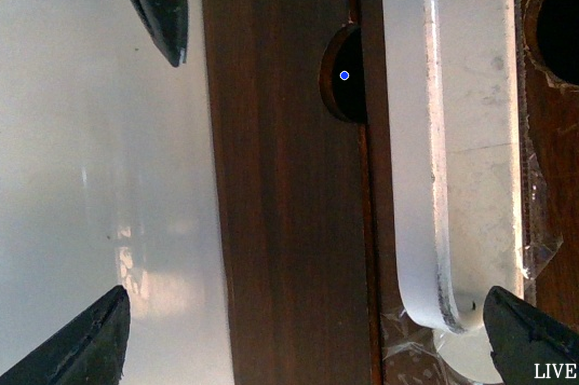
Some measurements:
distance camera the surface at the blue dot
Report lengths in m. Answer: 0.172 meters
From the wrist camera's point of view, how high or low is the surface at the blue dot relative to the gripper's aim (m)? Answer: 0.028 meters up
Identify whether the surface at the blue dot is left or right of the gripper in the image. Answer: Right
